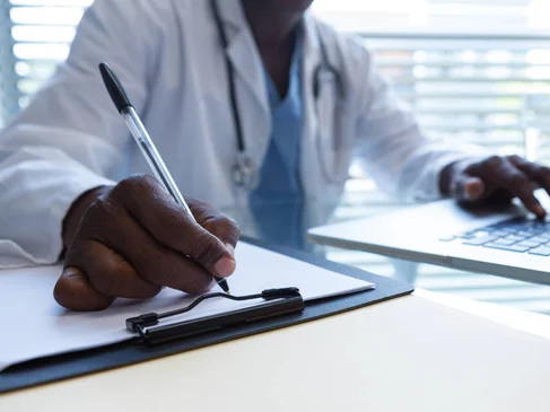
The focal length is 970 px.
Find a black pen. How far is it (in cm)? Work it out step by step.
Position in the image: (145, 142)
Edges: (102, 63), (228, 289)
Size in the image = sqrt((228 - 102)^2 + (289 - 63)^2) = 259 px
Actual size: about 15.6 cm
Distance = focal length * actual size / size in the image = 970 * 15.6 / 259 = 58.4 cm
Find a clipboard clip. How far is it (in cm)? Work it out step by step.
Position in the image: (216, 321)
Edges: (128, 330), (302, 298)
Size in the image = sqrt((302 - 128)^2 + (330 - 298)^2) = 177 px
Actual size: about 9.1 cm
Distance = focal length * actual size / size in the image = 970 * 9.1 / 177 = 49.9 cm
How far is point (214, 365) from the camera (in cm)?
46.9
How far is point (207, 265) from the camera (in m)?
0.521
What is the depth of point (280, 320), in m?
0.508
